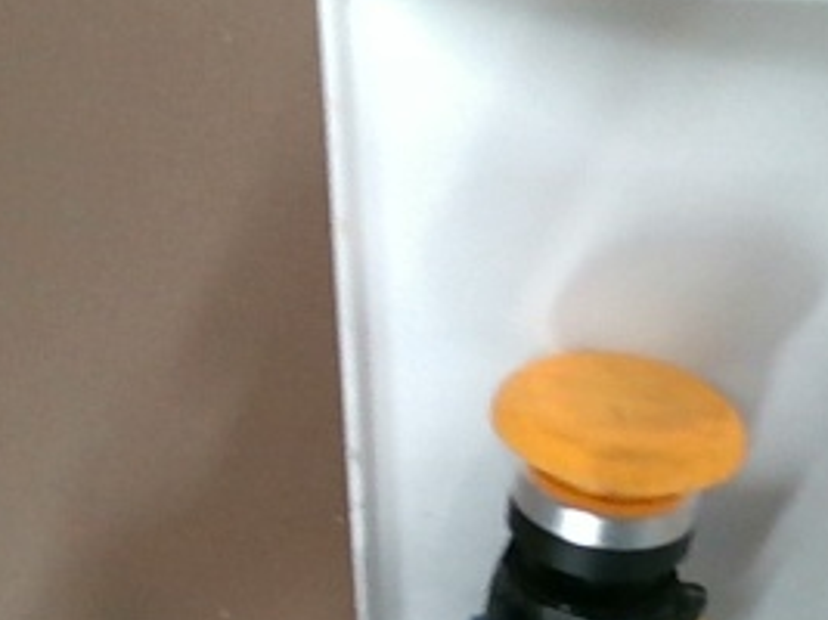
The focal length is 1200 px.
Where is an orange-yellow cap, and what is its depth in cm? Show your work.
Location: (621, 435)
Opposite edges: (497, 432), (745, 432)
Apparent size = 745 - 497 = 248 px
Actual size ~ 3.5 cm
Depth = focal length * actual size / apparent size = 1200 * 3.5 / 248 = 16.9 cm
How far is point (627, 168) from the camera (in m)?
0.16
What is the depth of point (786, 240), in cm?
16.7
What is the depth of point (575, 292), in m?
0.17
